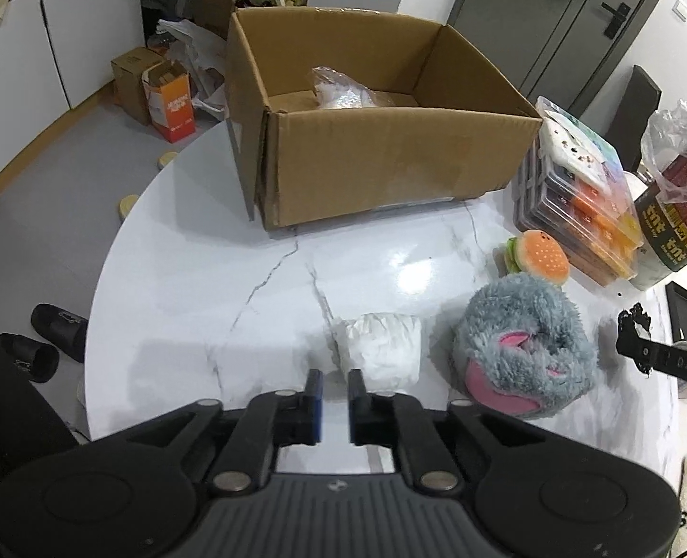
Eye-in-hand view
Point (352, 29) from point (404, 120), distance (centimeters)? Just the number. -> 15.4
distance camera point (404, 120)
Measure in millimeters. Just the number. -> 173
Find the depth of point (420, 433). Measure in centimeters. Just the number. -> 7.8
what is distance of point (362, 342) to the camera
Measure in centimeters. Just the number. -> 16.4
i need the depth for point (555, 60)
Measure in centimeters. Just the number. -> 118.4
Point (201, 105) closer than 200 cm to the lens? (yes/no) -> yes
